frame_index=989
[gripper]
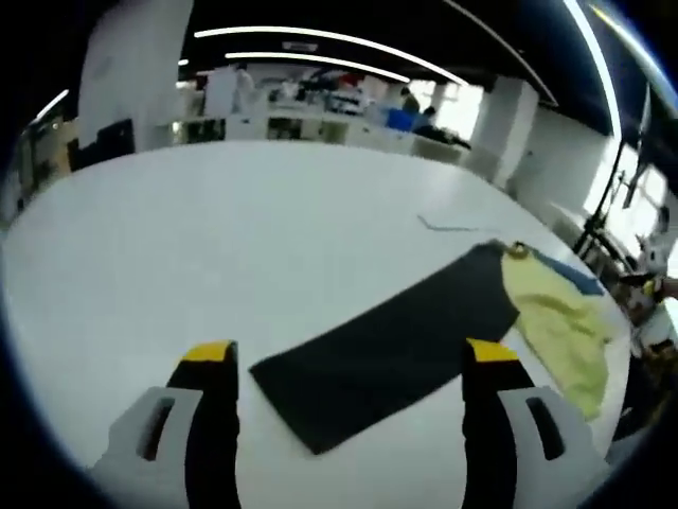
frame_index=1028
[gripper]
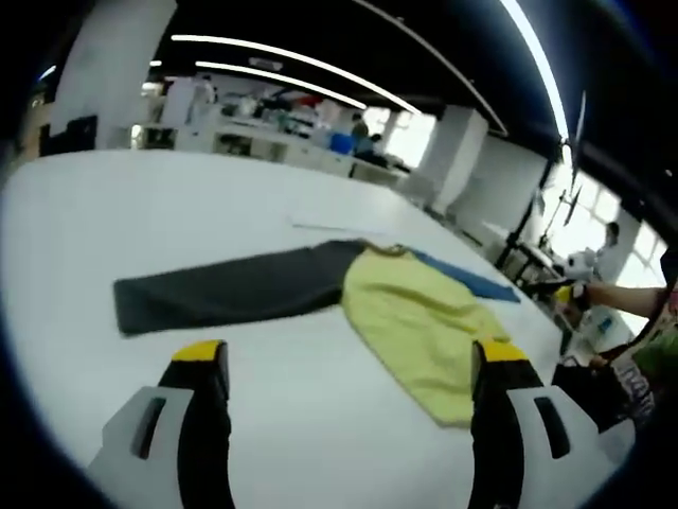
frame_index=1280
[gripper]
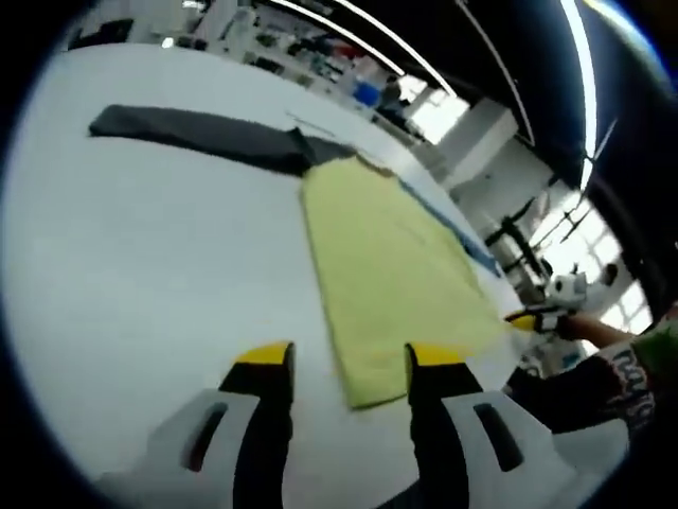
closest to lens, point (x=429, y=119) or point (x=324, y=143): Point (x=324, y=143).
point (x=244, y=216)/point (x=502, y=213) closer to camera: Point (x=244, y=216).
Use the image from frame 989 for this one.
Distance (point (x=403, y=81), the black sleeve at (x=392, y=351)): 658 centimeters.
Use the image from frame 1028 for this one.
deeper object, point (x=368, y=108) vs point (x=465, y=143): Point (x=368, y=108).
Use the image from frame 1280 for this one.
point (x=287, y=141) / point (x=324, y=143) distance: 9 centimeters.
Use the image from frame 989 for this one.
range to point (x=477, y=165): 240 centimeters.
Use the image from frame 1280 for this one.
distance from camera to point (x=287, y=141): 30 centimeters.
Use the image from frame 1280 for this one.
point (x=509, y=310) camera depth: 44 centimeters.
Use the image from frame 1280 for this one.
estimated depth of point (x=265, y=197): 20 centimeters.
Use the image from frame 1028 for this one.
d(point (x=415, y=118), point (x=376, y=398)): 591 centimeters.
